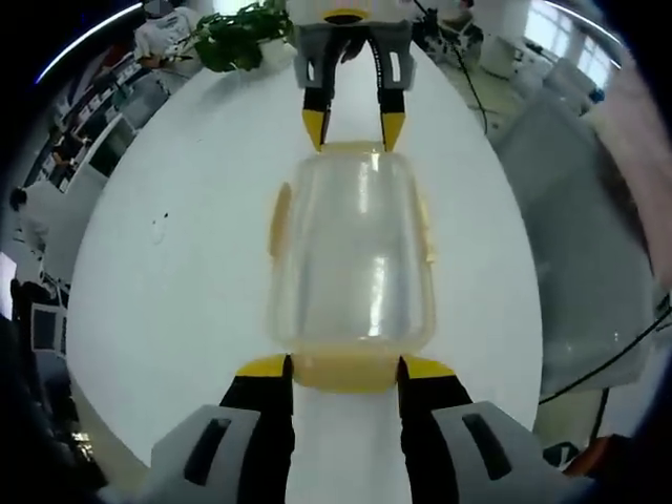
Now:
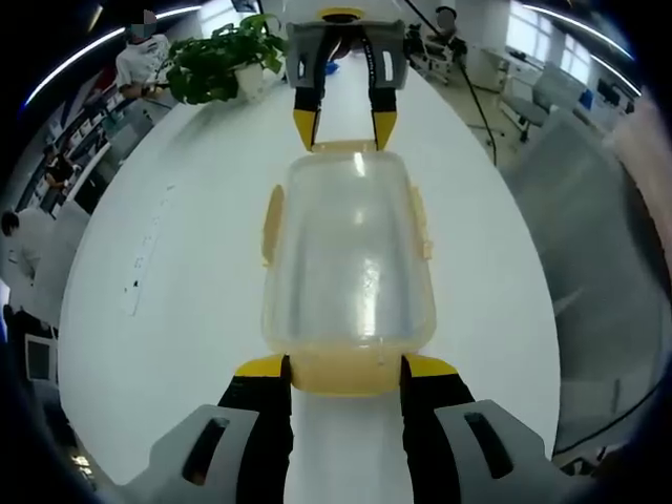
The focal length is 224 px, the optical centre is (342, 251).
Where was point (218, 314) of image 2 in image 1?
[247, 225]
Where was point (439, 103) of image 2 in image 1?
[441, 80]
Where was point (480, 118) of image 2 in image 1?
[489, 102]
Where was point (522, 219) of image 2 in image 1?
[503, 172]
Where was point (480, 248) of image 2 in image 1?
[462, 185]
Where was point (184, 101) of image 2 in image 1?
[209, 69]
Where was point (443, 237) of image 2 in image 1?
[432, 175]
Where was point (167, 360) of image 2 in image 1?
[192, 271]
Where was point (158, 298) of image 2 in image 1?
[188, 222]
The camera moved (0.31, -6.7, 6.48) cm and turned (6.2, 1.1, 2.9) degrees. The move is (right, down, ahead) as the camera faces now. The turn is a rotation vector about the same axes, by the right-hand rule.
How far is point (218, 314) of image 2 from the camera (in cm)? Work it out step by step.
Match in image 1: (247, 225)
Lens distortion: too large to triangulate
Depth by eye ≈ 20.8 cm
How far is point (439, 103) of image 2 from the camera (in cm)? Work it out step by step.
Match in image 1: (441, 80)
Lens distortion: too large to triangulate
Depth by eye ≈ 39.7 cm
